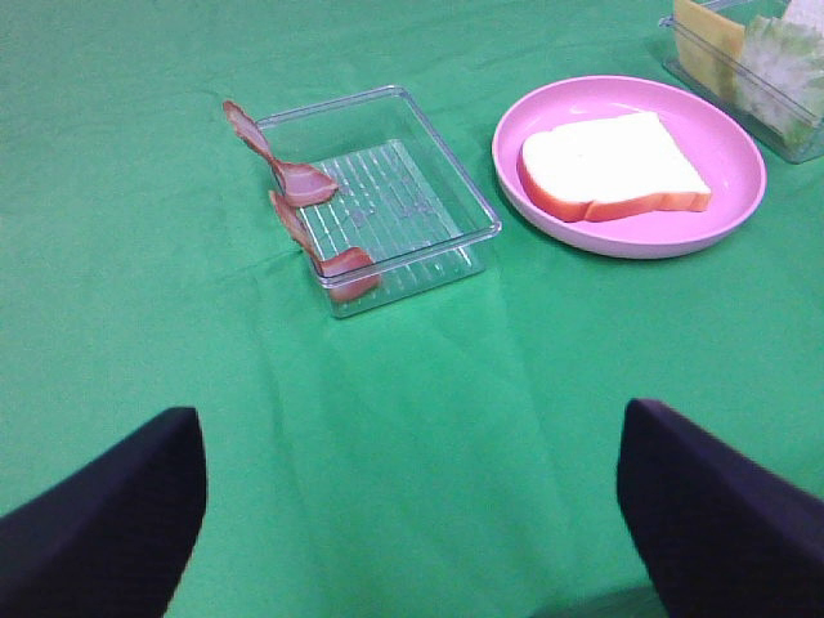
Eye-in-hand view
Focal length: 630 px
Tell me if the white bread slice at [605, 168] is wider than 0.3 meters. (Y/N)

N

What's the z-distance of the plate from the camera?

around 0.53 meters

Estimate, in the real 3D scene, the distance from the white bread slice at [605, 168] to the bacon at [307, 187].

around 0.24 meters

